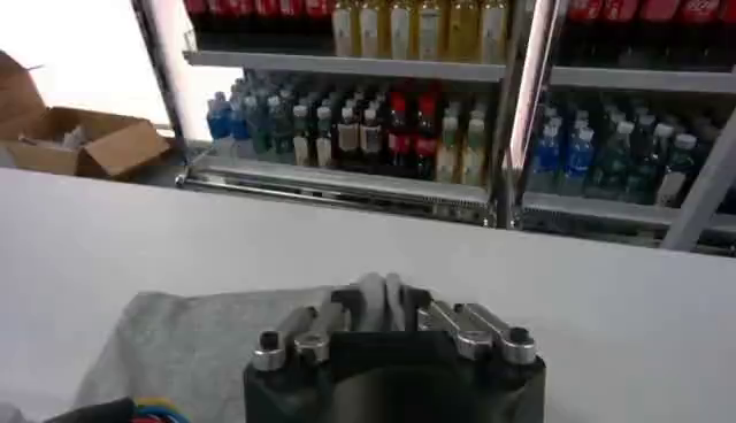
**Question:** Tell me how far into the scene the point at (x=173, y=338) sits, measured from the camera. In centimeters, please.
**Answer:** 20.8 cm.

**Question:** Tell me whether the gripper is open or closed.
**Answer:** The gripper looks closed, with its fingertips close together.

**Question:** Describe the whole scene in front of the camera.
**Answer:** A black and silver gripper is over a white surface with a grey cloth lying on it. Behind the surface are shelves stocked with rows of bottled drinks in various colours. An open cardboard box sits at the left in the background.

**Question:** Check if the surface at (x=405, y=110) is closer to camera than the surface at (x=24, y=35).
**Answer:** Yes.

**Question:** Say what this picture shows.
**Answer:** It shows a robot gripper at a grey cloth on a white table, with shelves of bottled drinks behind it.

